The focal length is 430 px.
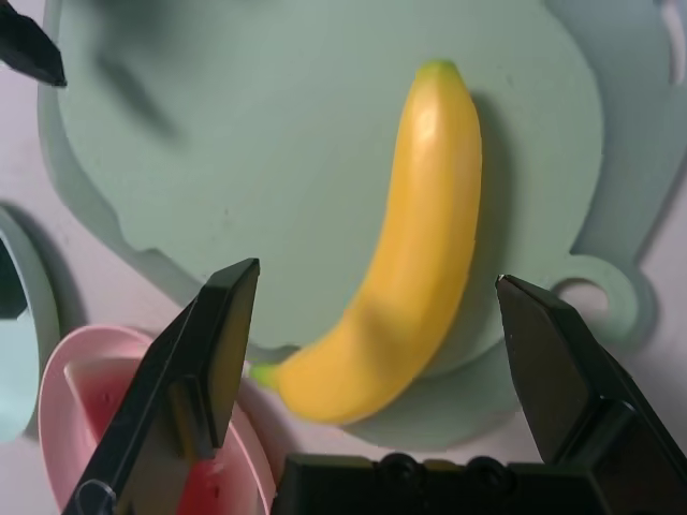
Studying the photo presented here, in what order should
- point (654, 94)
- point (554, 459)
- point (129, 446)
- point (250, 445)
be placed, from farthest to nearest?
1. point (250, 445)
2. point (654, 94)
3. point (554, 459)
4. point (129, 446)

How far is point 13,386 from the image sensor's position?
339 millimetres

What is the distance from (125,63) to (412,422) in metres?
0.237

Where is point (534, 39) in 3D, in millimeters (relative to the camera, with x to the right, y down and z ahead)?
(60, -69, 132)

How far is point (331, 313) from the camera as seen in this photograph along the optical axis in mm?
186

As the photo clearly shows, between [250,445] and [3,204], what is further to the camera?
[3,204]

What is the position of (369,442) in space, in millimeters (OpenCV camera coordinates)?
(12, 81, 187)

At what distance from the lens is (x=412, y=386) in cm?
17.2

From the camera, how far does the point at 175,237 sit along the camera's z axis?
23.6 centimetres

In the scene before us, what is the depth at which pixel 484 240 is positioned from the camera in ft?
0.484

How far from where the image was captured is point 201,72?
205 millimetres

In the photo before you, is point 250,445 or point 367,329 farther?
point 250,445

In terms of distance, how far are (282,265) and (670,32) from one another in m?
0.157

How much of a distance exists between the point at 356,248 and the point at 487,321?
58mm

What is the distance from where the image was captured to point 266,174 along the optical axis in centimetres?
19.5

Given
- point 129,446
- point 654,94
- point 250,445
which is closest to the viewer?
point 129,446

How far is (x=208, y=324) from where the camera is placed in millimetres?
90

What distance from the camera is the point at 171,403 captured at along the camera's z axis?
77 millimetres

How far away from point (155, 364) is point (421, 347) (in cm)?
9.1

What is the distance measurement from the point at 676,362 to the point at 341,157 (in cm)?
13.4

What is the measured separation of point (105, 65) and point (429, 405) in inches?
9.87

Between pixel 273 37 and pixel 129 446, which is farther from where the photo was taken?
pixel 273 37

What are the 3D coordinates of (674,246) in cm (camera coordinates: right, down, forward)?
(9.9, -0.4, 12.6)
